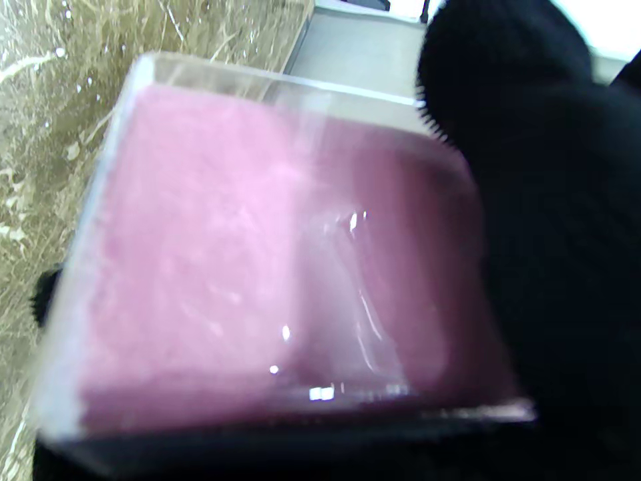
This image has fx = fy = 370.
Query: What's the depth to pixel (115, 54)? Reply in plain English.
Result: From the viewpoint of this photo, pixel (115, 54) is 0.271 m away.
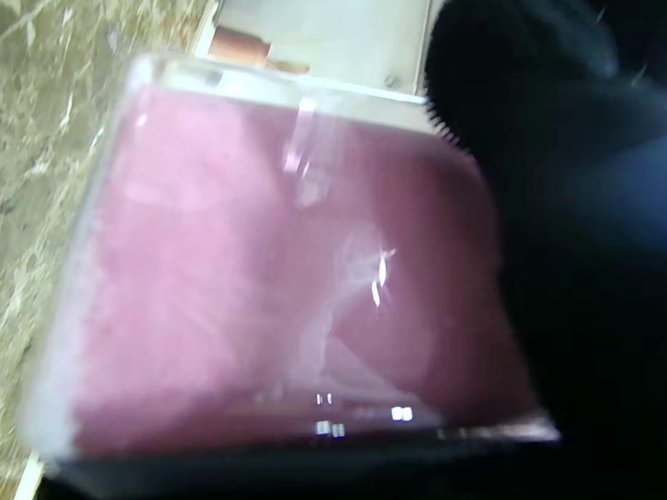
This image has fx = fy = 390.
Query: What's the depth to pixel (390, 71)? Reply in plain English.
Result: From the viewpoint of this photo, pixel (390, 71) is 0.745 m away.
